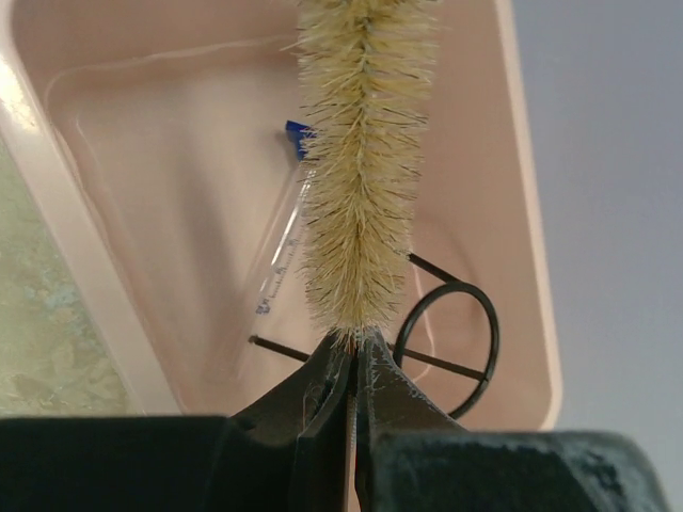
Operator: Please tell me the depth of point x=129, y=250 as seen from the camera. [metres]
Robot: It's roughly 0.274 metres from the lens.
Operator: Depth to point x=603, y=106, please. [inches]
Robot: It's 13.8 inches away.
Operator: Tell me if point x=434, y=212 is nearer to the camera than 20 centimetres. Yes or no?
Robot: no
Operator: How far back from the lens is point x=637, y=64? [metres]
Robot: The depth is 0.325 metres.
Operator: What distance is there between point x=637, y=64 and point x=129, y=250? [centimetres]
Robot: It comes to 37.5 centimetres.
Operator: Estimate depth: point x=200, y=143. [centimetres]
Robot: It's 28.8 centimetres away.
